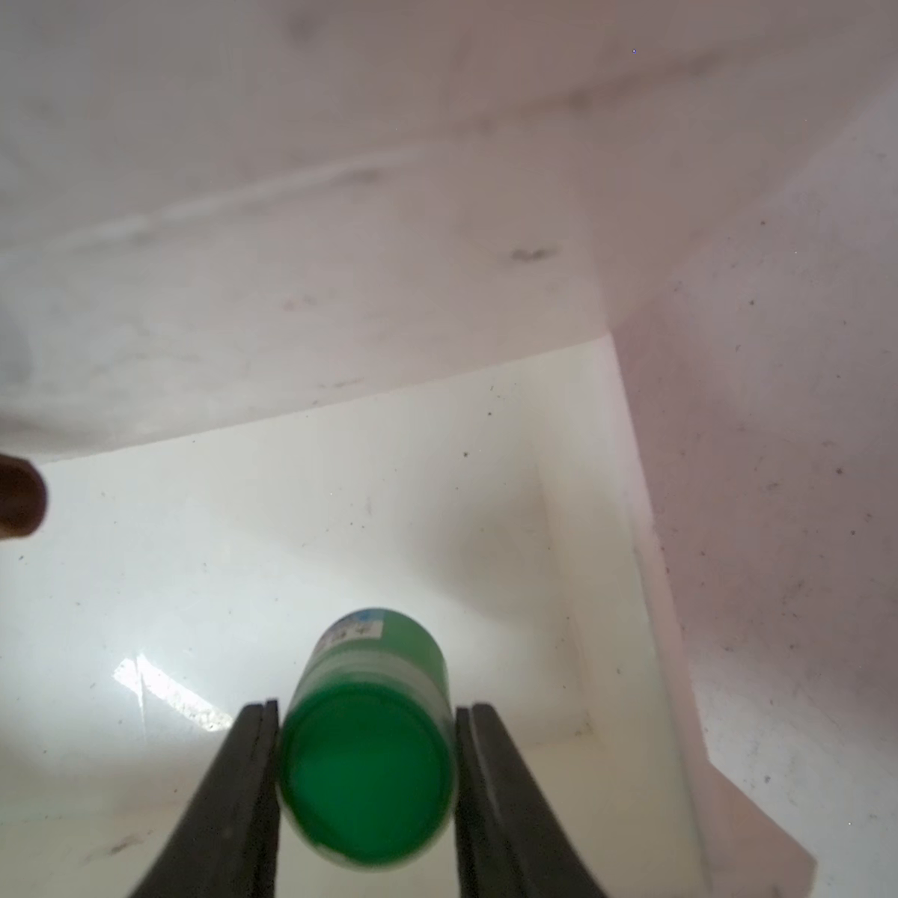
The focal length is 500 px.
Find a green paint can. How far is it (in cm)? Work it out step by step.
Pixel: (368, 731)
Edges: (280, 737), (453, 737)
Apparent size = 453 - 280 = 173 px
True size ≈ 2.8 cm
Distance = focal length · true size / apparent size = 500 · 2.8 / 173 = 8.1 cm
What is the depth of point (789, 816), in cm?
16.4
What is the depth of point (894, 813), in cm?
16.2
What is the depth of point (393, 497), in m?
0.183
